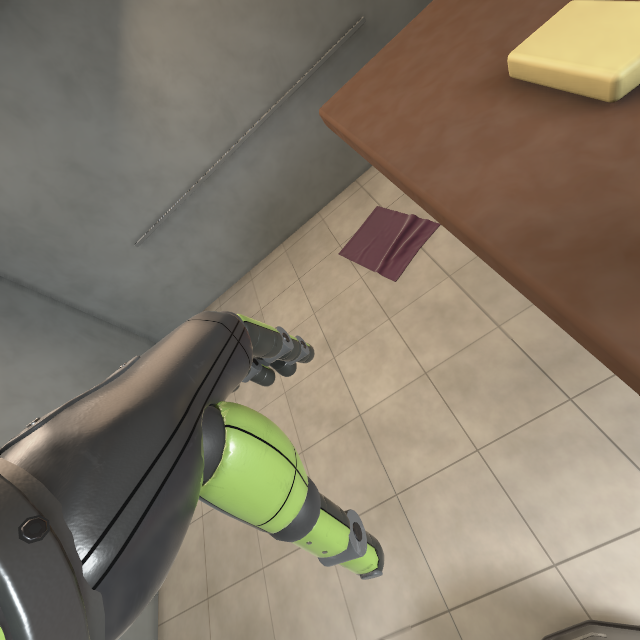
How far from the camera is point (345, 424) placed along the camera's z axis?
128.1cm

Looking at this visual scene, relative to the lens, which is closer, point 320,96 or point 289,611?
point 289,611

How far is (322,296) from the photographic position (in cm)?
168.3

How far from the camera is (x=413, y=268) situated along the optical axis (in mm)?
1438

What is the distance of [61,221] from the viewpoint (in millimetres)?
1632

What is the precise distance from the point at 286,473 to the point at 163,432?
4.3 cm

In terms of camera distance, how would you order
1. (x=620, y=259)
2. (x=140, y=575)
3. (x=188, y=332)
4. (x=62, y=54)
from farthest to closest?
(x=62, y=54) > (x=620, y=259) > (x=188, y=332) > (x=140, y=575)

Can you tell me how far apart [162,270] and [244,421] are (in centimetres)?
214.7

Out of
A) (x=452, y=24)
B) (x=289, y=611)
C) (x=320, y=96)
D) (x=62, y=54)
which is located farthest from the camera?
(x=320, y=96)

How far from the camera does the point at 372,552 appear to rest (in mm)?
137

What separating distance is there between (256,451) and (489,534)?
108.5 centimetres

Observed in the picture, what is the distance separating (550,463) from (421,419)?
0.37 metres

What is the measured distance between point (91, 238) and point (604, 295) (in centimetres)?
211.4

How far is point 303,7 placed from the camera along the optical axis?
4.485 ft

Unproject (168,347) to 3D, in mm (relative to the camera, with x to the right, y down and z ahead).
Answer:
(-49, 9, 105)

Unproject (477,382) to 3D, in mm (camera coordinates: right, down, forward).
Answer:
(529, 210, 1080)

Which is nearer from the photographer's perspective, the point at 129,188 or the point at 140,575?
the point at 140,575

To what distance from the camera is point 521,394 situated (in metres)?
0.99

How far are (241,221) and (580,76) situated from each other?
1.77 metres

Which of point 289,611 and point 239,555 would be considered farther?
point 239,555

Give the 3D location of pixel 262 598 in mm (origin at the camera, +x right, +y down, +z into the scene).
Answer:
(-207, 1001, 1156)

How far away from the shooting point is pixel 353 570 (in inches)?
5.42

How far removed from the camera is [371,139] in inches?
23.60
